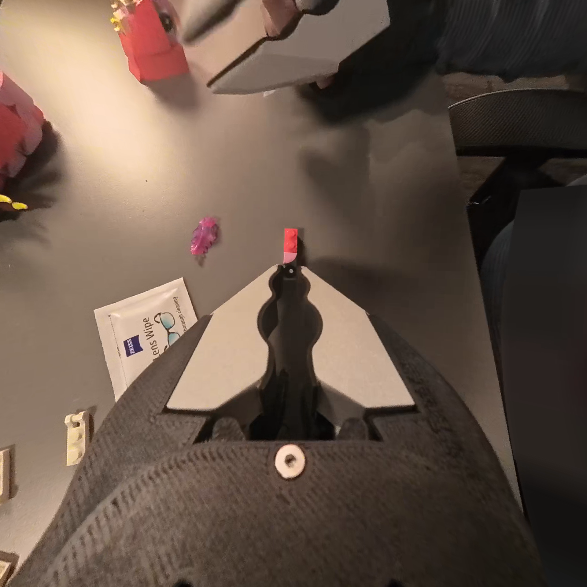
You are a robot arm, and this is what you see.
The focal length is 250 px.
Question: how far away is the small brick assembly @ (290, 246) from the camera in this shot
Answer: 15.1cm

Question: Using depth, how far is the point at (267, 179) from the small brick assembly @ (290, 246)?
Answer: 5.7cm

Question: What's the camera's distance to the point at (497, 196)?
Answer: 30.4cm

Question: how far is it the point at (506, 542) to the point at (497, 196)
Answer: 37.6cm

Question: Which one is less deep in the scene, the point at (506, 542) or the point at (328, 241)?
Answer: the point at (506, 542)

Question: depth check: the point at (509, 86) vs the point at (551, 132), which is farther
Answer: the point at (509, 86)

